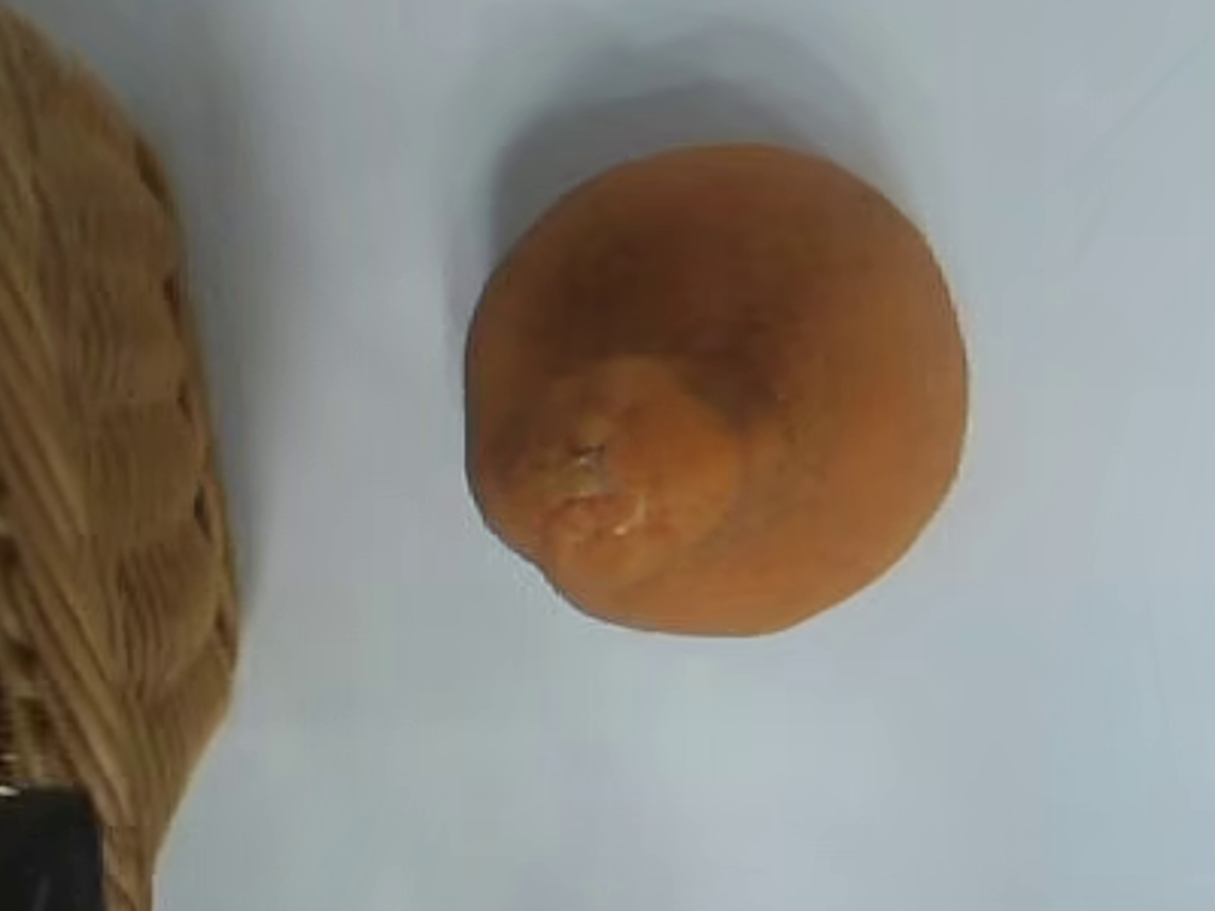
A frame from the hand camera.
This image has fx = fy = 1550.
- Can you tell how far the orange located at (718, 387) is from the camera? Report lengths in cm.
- From the lens, the orange located at (718, 387) is about 22.2 centimetres away.
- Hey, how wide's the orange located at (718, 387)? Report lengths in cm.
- The physical width of the orange located at (718, 387) comes out to 8.4 centimetres.
